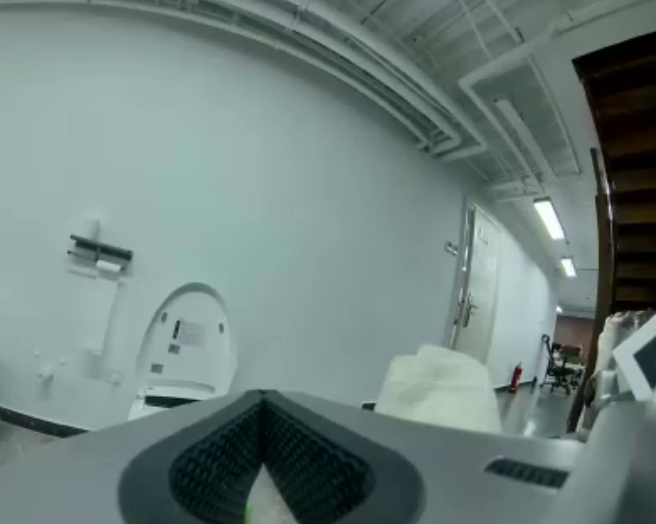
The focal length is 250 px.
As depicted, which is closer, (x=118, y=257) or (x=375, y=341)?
(x=118, y=257)

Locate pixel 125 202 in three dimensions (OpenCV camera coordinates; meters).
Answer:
(-0.938, -0.302, 0.936)

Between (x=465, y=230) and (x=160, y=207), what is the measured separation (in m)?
2.662

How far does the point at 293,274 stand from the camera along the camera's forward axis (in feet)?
4.712

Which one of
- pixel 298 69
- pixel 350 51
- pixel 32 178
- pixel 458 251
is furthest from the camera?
pixel 458 251

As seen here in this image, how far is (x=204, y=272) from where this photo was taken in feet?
3.772

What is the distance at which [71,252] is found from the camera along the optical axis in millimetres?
750

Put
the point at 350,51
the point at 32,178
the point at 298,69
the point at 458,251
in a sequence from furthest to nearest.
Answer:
the point at 458,251 → the point at 298,69 → the point at 350,51 → the point at 32,178

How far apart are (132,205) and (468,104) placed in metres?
2.452

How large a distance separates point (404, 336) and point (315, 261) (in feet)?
3.276

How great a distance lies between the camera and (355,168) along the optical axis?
1.746 m

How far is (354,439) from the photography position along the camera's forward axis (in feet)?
0.234

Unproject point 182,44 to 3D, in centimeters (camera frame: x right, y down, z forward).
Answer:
(-77.6, -134.8, 108.9)

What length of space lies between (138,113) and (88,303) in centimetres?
101.5

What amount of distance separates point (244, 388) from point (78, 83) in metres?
1.953

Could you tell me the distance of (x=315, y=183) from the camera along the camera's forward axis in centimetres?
154.7

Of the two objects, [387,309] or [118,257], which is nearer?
[118,257]

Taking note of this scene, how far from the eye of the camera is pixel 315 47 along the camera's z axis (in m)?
1.401

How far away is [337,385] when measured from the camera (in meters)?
1.602

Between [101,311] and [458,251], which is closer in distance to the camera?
[101,311]

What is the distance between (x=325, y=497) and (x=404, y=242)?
2.025 metres

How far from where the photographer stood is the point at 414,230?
2.073 metres

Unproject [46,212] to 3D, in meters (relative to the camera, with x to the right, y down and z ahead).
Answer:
(-1.269, -0.257, 0.705)
